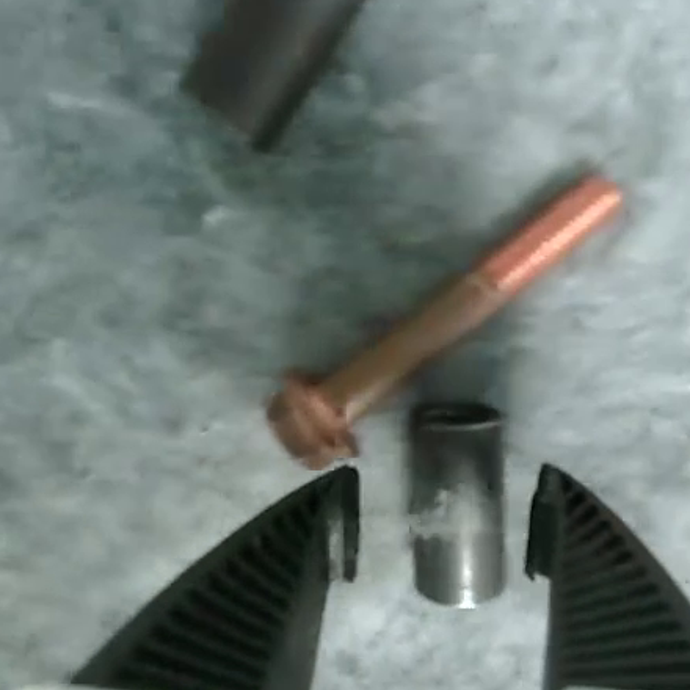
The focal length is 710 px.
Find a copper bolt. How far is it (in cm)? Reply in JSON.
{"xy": [444, 320], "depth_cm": 12.3}
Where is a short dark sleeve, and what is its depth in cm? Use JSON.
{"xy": [458, 521], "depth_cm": 12.5}
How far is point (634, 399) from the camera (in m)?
0.134
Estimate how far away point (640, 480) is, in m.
0.136
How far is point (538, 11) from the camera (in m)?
0.124
